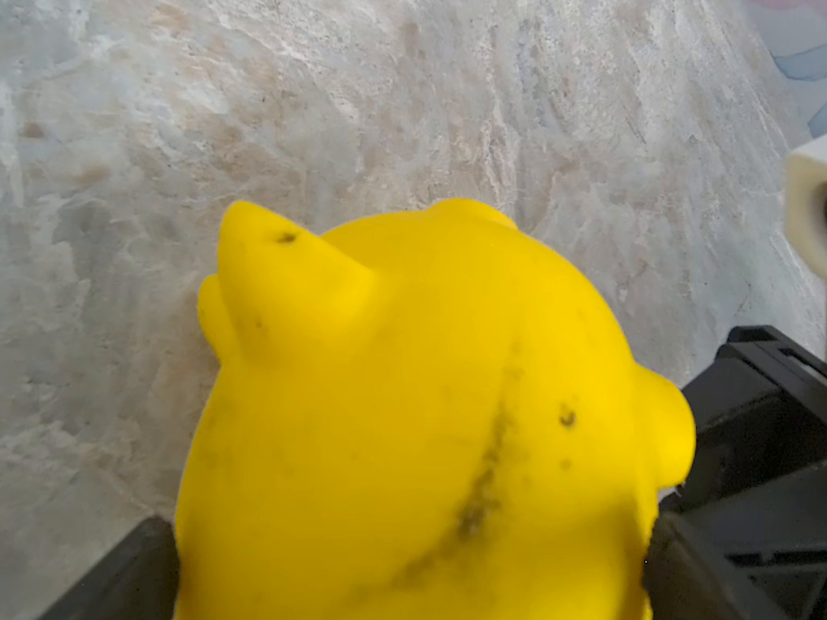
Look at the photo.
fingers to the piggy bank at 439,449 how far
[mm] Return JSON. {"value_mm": 22}
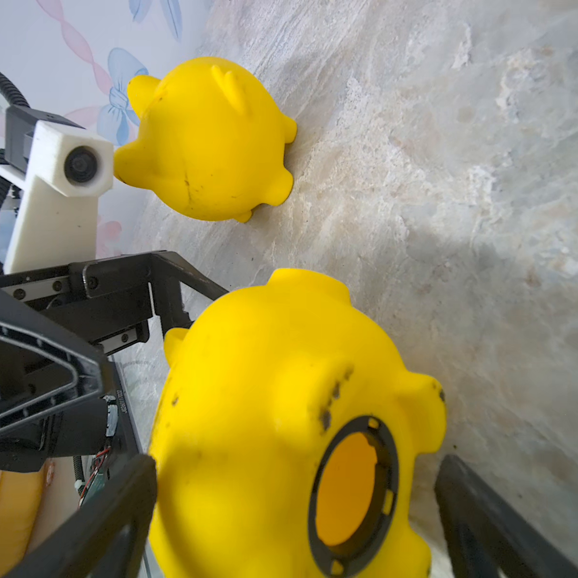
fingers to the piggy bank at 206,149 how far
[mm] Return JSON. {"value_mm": 191}
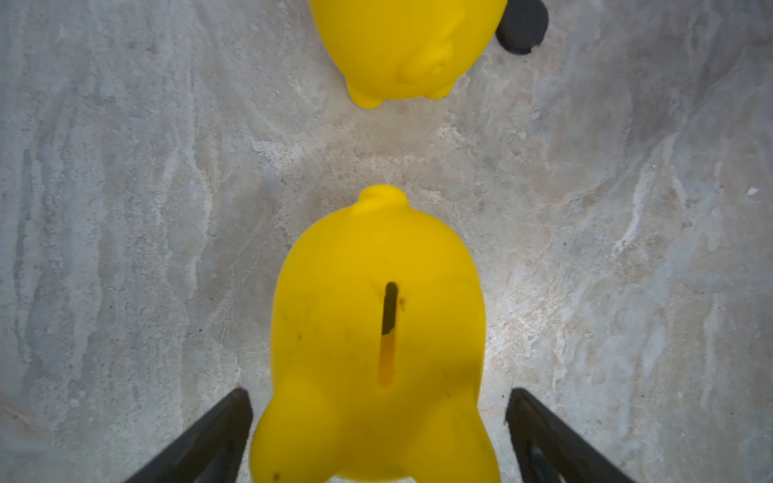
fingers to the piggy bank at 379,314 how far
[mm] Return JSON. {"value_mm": 30}
